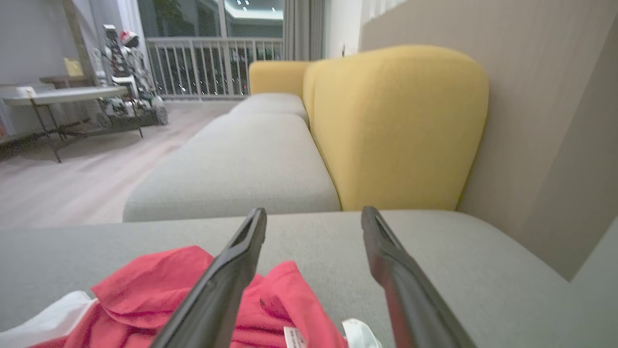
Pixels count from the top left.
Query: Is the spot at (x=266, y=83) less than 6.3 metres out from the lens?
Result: yes
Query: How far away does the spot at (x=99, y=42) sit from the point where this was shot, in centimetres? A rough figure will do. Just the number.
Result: 290
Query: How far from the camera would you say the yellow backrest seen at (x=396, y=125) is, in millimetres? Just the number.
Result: 527
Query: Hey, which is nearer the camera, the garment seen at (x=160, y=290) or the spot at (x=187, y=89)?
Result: garment seen at (x=160, y=290)
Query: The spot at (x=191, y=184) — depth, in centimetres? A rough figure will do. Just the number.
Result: 62
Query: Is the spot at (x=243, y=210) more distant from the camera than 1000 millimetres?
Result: no
